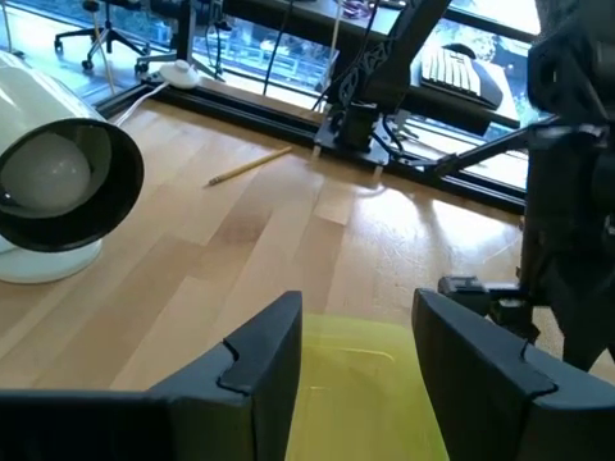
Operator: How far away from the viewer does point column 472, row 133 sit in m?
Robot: I'd estimate 0.959 m.
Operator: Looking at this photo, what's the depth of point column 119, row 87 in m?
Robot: Roughly 0.676 m from the viewpoint.
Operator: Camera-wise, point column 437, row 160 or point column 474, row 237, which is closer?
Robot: The nearer one is point column 474, row 237.
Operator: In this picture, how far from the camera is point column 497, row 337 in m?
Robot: 0.075 m from the camera.
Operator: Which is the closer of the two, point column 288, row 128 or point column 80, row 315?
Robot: That's point column 80, row 315.
